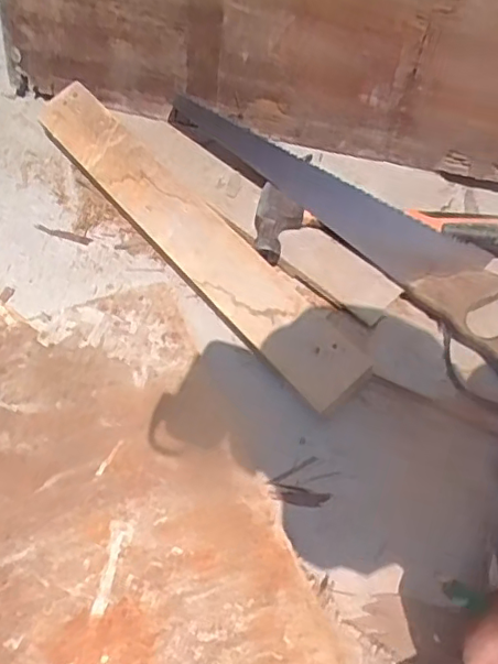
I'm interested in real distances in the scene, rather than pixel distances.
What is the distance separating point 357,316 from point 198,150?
0.864ft

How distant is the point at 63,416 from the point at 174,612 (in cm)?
17.3

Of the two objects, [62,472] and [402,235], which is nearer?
[62,472]

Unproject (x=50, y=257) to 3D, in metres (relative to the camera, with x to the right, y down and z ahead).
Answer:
(-0.204, -0.077, 0.643)

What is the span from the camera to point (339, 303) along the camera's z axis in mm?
601

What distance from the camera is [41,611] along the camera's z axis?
16.89 inches

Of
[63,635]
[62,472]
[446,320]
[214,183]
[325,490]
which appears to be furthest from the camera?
[214,183]

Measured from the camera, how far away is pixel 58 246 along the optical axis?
2.134 ft

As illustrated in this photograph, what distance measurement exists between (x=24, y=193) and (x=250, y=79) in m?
0.27

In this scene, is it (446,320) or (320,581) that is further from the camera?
(446,320)

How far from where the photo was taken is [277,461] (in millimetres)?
545

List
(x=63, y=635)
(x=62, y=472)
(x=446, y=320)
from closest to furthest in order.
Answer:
1. (x=63, y=635)
2. (x=62, y=472)
3. (x=446, y=320)

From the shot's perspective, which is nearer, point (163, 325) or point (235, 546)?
point (235, 546)

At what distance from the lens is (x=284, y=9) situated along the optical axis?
619 millimetres

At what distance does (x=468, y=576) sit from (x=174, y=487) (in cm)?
24.4

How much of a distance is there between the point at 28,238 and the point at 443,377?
0.43m

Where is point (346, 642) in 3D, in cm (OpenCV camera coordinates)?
(7.1, 22.6, 46.6)

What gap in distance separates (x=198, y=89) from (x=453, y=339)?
37.5 centimetres

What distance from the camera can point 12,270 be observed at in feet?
2.08

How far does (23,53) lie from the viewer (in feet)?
2.32

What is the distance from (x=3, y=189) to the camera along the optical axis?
2.261ft

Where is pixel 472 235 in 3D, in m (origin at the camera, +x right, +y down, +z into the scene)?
(0.212, -0.092, 0.614)

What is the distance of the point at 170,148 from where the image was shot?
68.1 cm
